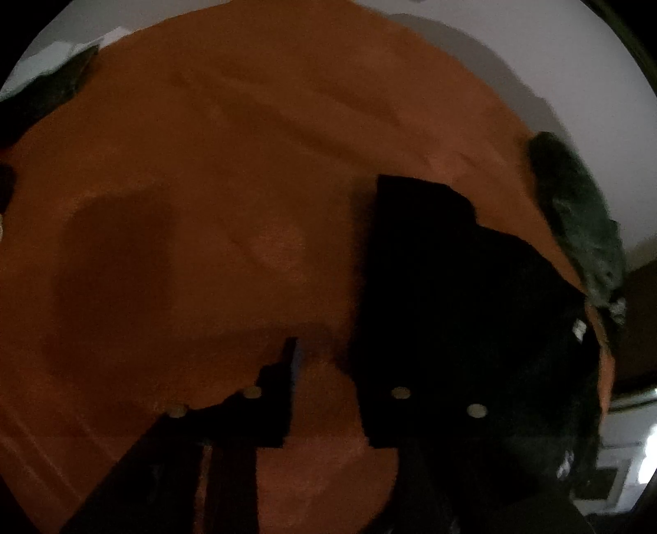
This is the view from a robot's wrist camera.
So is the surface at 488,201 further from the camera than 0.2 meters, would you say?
yep

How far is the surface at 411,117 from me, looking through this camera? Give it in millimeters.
246 millimeters

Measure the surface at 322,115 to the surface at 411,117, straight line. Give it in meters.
0.121 meters

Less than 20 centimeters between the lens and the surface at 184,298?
yep

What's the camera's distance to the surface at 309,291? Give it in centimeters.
15.2 centimeters

